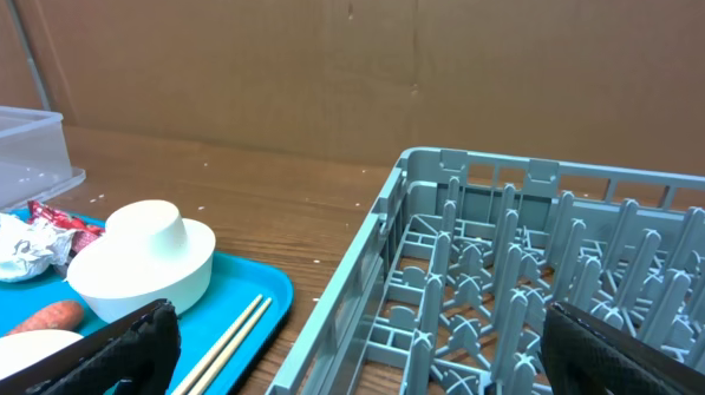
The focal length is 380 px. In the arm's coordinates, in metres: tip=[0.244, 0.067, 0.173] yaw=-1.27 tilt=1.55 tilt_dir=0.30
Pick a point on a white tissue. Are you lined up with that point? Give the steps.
White tissue: pixel (30, 247)
Spot straight below the gripper: below the picture
Error right in the picture: about -0.319 m
Error up in the picture: about 0.230 m
Picture right, in the arm's axes = (cos(yaw), sin(yaw)) = (cos(-1.27), sin(-1.27)) = (0.296, -0.955)
Picture up, in the arm's axes = (-sin(yaw), cos(yaw)) = (0.955, 0.296)
Move = error right * picture right + error up * picture up = -0.319 * (0.296, -0.955) + 0.230 * (0.955, 0.296) = (0.125, 0.373) m
Target = tip + move = (0.244, 0.067) + (0.125, 0.373) = (0.369, 0.440) m
Length of the move = sqrt(0.125^2 + 0.373^2) = 0.393 m
Lined up (within 0.02 m)? 0.393 >= 0.02, so no
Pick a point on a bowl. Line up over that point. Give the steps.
Bowl: pixel (145, 264)
Spot straight below the gripper: below the picture
Error right in the picture: about -0.178 m
Error up in the picture: about 0.184 m
Picture right, in the arm's axes = (cos(yaw), sin(yaw)) = (cos(-1.27), sin(-1.27)) = (0.296, -0.955)
Picture up, in the arm's axes = (-sin(yaw), cos(yaw)) = (0.955, 0.296)
Move = error right * picture right + error up * picture up = -0.178 * (0.296, -0.955) + 0.184 * (0.955, 0.296) = (0.123, 0.224) m
Target = tip + move = (0.244, 0.067) + (0.123, 0.224) = (0.367, 0.291) m
Length of the move = sqrt(0.123^2 + 0.224^2) = 0.256 m
Already lined up (within 0.02 m)? 0.256 >= 0.02, so no
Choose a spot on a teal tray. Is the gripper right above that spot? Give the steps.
Teal tray: pixel (242, 277)
Spot straight below the gripper: below the picture
Error right in the picture: about -0.119 m
Error up in the picture: about 0.235 m
Picture right, in the arm's axes = (cos(yaw), sin(yaw)) = (cos(-1.27), sin(-1.27)) = (0.296, -0.955)
Picture up, in the arm's axes = (-sin(yaw), cos(yaw)) = (0.955, 0.296)
Move = error right * picture right + error up * picture up = -0.119 * (0.296, -0.955) + 0.235 * (0.955, 0.296) = (0.189, 0.183) m
Target = tip + move = (0.244, 0.067) + (0.189, 0.183) = (0.433, 0.250) m
Length of the move = sqrt(0.189^2 + 0.183^2) = 0.263 m
Lined up (within 0.02 m)? 0.263 >= 0.02, so no
